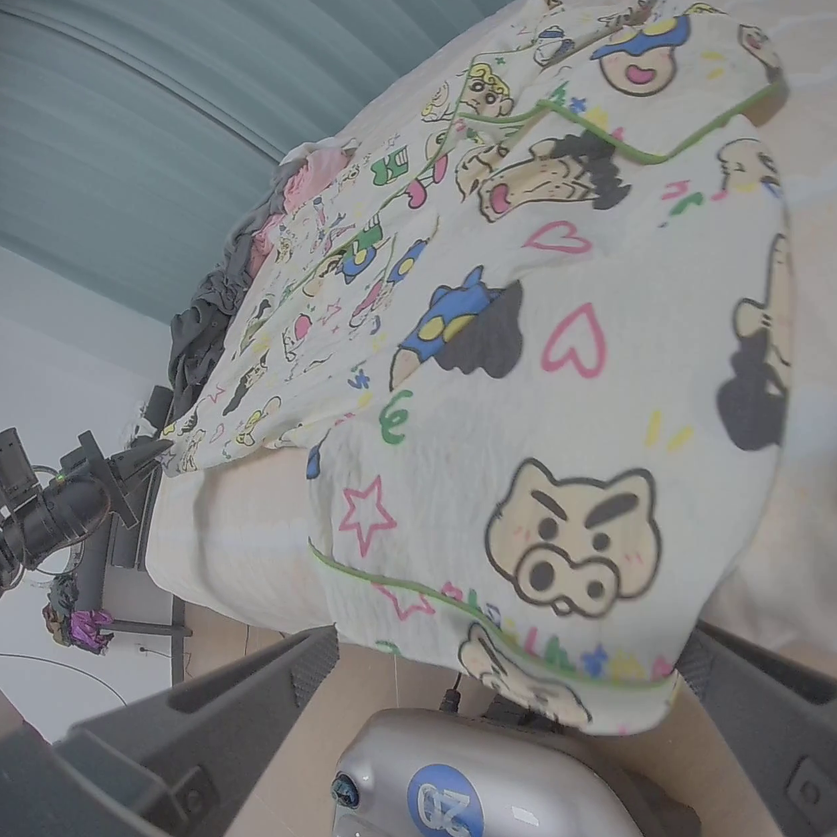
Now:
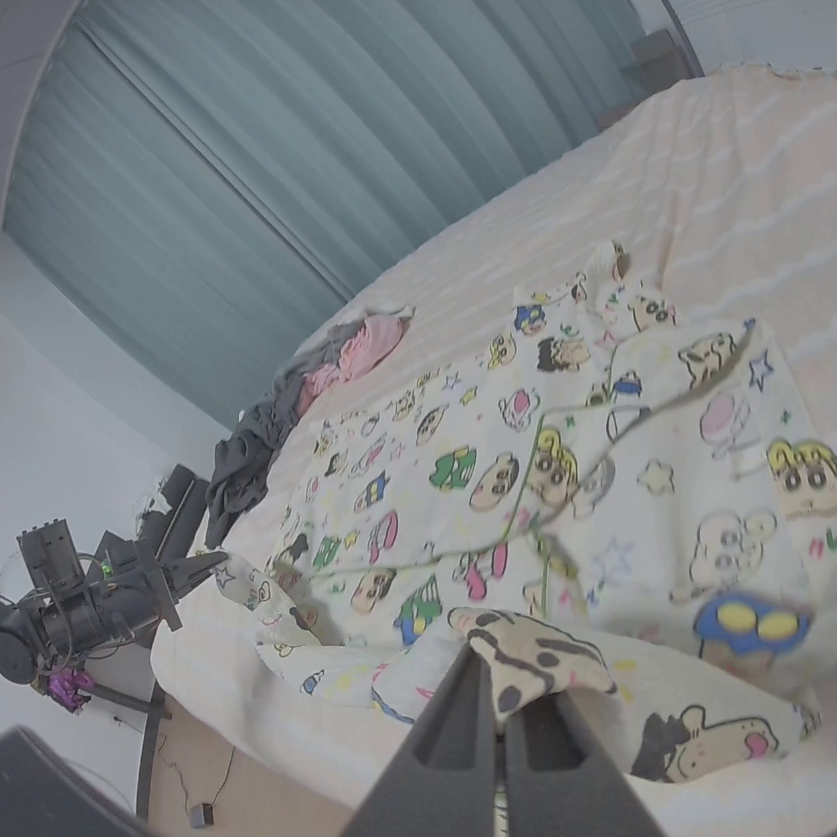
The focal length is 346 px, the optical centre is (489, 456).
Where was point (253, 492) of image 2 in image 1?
[211, 356]
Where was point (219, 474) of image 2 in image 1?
[177, 348]
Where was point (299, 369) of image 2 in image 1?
[247, 229]
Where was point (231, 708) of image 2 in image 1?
[191, 557]
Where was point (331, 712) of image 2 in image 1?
[254, 493]
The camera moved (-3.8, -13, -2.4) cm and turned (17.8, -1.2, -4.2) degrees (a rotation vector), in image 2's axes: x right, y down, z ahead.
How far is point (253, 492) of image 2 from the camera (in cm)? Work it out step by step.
Match in image 1: (211, 356)
Lens distortion: too large to triangulate
Depth ≈ 60.8 cm
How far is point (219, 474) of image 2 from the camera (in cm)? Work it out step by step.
Match in image 1: (177, 348)
Lens distortion: too large to triangulate
Depth ≈ 63.2 cm
